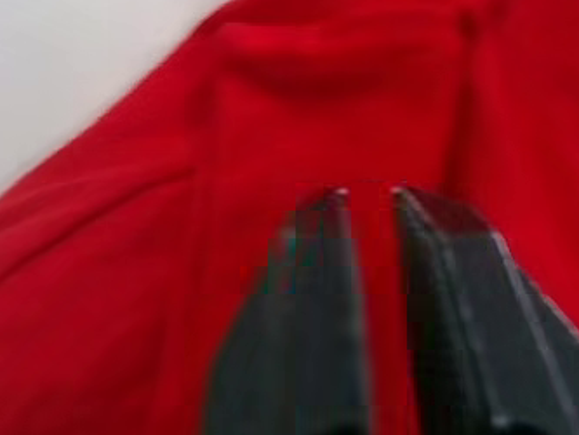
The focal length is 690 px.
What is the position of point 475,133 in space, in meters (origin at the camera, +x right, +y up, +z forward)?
(0.035, 0.016, 0.127)

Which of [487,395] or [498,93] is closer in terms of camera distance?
[487,395]

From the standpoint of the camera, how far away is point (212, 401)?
65mm

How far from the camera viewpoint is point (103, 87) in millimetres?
132

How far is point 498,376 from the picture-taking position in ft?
0.203

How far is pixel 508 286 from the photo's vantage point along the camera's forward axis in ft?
0.229

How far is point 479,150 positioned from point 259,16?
49 mm

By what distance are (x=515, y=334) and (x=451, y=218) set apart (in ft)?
0.059

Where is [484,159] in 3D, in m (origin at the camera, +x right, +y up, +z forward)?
(0.036, 0.011, 0.125)

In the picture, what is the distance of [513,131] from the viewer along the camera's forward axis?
0.130 meters

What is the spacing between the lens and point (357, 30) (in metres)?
0.128

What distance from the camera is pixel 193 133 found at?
0.121m

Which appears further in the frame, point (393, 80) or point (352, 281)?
point (393, 80)

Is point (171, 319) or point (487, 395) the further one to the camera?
point (171, 319)

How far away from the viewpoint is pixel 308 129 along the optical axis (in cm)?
12.2

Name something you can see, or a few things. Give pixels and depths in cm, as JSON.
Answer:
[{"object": "red cloth", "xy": [338, 75], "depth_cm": 12.6}]
